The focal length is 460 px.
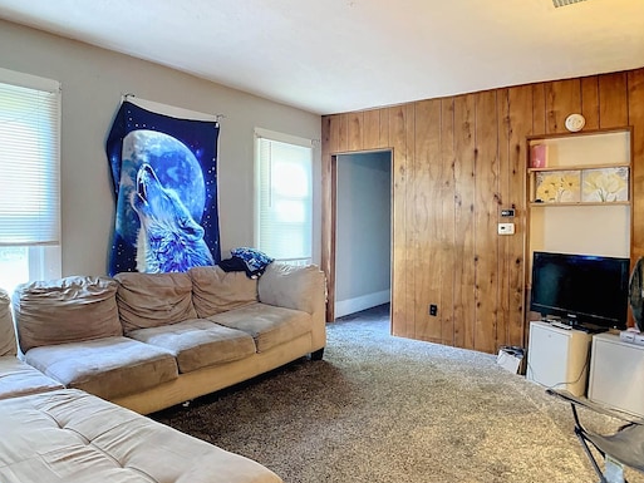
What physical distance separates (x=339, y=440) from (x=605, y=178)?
3.18m

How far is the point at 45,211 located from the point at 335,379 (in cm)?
246

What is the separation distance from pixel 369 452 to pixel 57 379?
1.69 metres

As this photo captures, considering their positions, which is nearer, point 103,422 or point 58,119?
point 103,422

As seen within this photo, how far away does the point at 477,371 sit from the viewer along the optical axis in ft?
12.9

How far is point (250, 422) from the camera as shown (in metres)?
2.82

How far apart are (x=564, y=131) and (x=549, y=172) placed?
38cm

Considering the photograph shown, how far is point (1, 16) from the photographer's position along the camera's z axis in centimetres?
275

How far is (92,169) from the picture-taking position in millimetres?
3306

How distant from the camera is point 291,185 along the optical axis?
5.19 meters

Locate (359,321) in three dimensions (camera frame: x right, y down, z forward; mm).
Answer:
(459, 1006, 5770)

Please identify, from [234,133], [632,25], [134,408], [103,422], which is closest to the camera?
[103,422]

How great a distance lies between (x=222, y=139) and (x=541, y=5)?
2778 mm

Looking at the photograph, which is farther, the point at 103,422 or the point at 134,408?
the point at 134,408

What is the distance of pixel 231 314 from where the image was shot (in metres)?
3.75

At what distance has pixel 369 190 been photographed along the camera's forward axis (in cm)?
664

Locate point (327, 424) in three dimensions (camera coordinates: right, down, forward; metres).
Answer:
(0.03, 1.12, 2.81)

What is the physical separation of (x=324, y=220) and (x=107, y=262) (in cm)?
282

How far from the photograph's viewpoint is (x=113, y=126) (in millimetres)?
3415

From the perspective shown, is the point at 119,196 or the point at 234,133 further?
the point at 234,133

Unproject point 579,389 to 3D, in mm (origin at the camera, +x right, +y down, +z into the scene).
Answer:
(1928, 1116, 3589)

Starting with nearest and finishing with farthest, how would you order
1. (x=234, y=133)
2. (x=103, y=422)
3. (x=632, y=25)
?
(x=103, y=422), (x=632, y=25), (x=234, y=133)

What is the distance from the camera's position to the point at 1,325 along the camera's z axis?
251 cm
